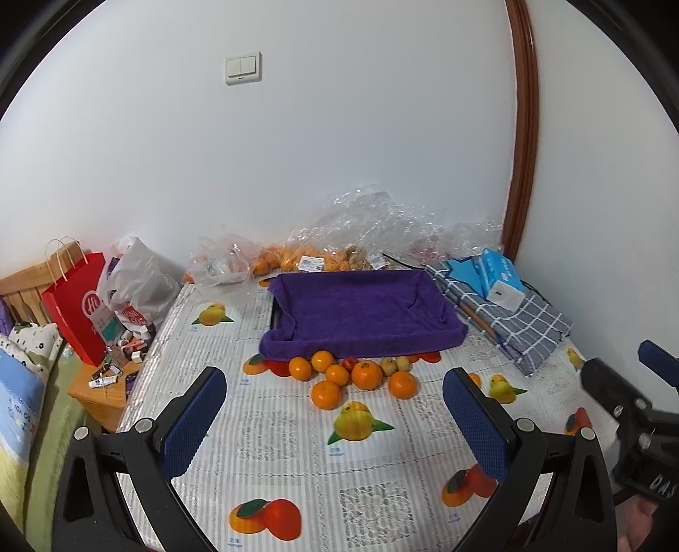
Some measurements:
[request] what's the real distance the point at (280, 120) to the point at (148, 246)
Report lengths in centimeters. Tell me briefly.
[reply] approx 52.6 cm
[request] I need to know if the point at (280, 120) is closer than 20 cm to the camera. (yes/no)
[reply] No.
[request] How far off is the point at (488, 144) from whoever took this picture, in centimeters? Tell me briefly.
[reply] That's 57.7 cm.
[request] How much distance separates the camera from the point at (389, 125), in centimeters? Tell me briefly.
[reply] Somewhere near 54.7 cm.
[request] Looking at this photo, what's the depth of the point at (148, 246), in centimeters? Tell me briefly.
[reply] Estimated at 63.4 cm.
[request] Work out how far the point at (269, 127) is from the camera's viewpoint. Report lengths in centimeters. Tell me briefly.
[reply] That's 52.0 cm.
[request] What distance is the point at (397, 253) from the camera at, in centimeters? Tell me briefly.
[reply] Approximately 64.4 cm.
